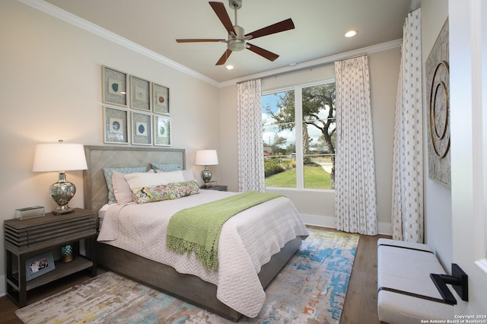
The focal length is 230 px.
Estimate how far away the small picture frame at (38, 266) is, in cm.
220.3
